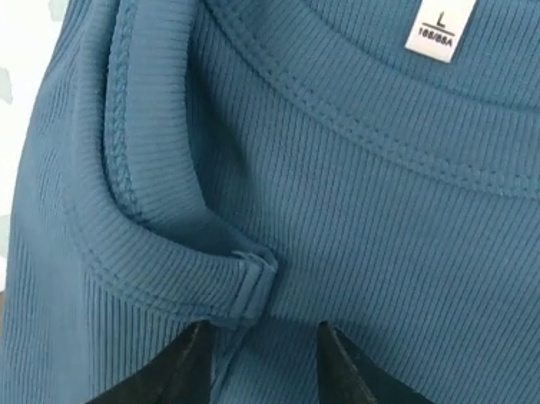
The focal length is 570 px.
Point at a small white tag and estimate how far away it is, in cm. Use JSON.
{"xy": [449, 2], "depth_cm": 12.6}
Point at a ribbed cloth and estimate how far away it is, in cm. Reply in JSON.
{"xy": [245, 164], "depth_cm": 14.8}
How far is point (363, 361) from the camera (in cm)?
11.2
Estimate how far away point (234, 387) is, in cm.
16.7
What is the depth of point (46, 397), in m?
0.18
